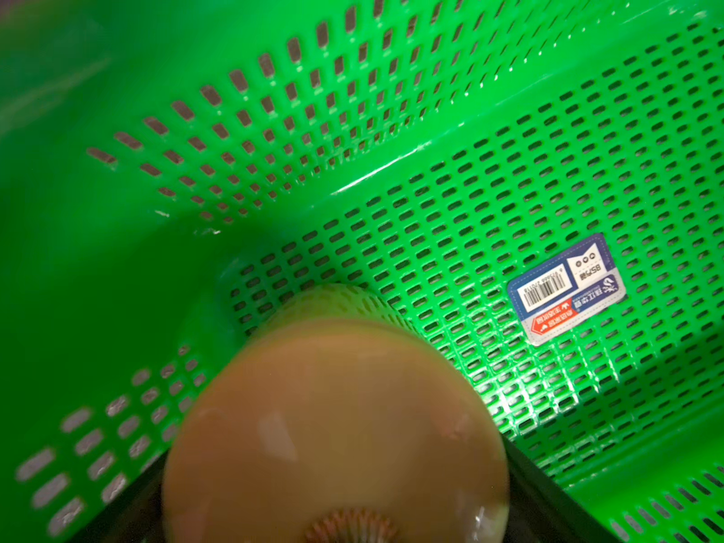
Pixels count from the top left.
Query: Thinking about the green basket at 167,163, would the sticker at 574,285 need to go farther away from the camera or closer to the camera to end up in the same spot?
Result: closer
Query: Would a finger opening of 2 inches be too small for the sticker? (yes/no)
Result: no
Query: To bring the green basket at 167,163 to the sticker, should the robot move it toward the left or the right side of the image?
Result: right
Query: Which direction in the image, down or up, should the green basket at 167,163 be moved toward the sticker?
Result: down
